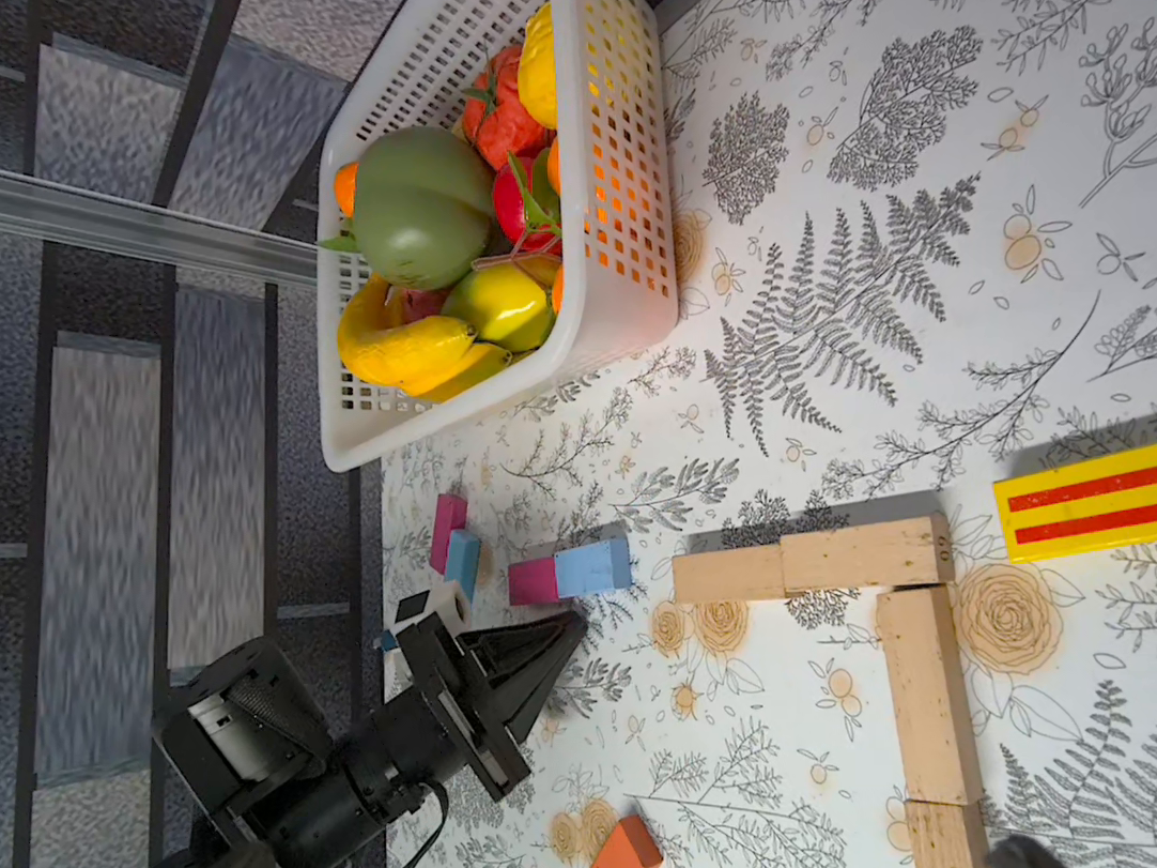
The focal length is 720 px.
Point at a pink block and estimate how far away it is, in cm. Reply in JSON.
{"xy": [448, 526], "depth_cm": 61.2}
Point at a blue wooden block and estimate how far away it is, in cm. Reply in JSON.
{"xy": [590, 565], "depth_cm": 45.2}
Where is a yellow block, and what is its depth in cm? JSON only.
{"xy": [1104, 503], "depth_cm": 24.0}
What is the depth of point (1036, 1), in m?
0.276
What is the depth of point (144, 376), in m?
0.694
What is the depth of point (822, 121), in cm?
34.9
